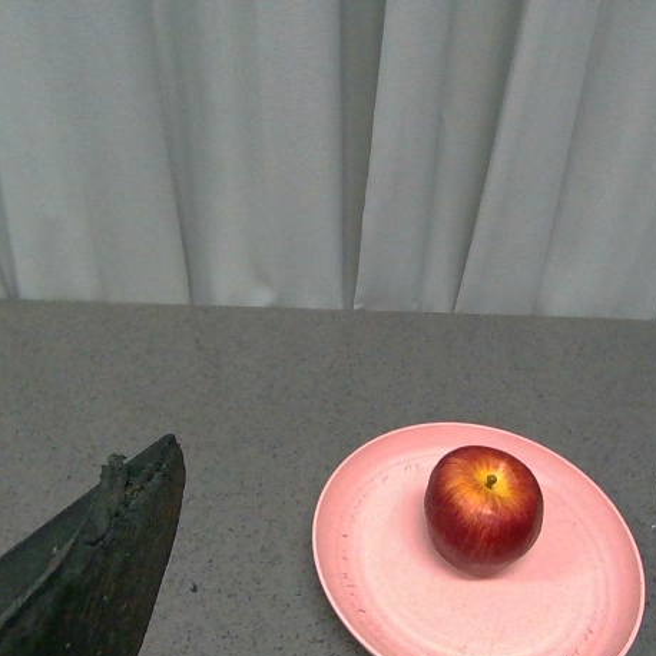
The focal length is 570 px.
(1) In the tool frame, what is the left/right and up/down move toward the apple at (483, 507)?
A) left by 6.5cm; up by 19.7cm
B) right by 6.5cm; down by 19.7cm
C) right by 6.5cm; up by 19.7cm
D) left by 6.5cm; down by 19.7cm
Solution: B)
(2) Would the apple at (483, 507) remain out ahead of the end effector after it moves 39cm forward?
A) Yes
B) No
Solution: B)
